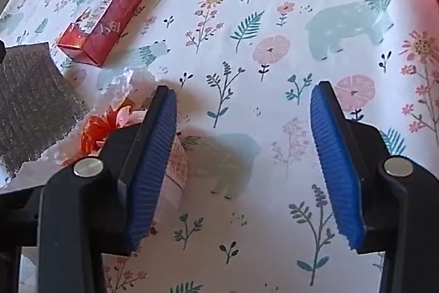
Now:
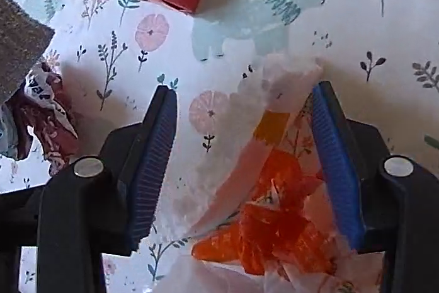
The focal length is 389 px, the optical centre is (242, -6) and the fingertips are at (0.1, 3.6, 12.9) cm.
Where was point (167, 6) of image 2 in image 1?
[87, 62]
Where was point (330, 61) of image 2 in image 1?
[165, 80]
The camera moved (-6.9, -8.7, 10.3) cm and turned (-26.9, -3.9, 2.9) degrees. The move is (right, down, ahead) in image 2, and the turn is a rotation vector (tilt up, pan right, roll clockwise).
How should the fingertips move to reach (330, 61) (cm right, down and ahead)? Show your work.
Same point in image 1: (165, 80)
Lens distortion: small
Without the rotation = (165, 80) rotated by (26.9, 3.9, -2.9) degrees = (192, -103)
Shift in y = -103 - 61 = -164 px
Pixels from centre = -103 - (-6) = -97 px
Depth = (focal length * move down - pixels from centre * move ahead) / shift = (389 * (-8.7) - (-97) * 10.3) / (-164) = (-3384.3 - (-999.1)) / (-164) = -2385.2 / (-164) = 14.5 cm
Right of the camera: about 3.4 cm
Down from the camera: about 2.6 cm
From the fingertips = (right, down, depth) - fingertips = (3.4, 2.6, 14.5) - (0.1, 3.6, 12.9) = (3.3, -1.0, 1.6) cm
Between the fingers? no
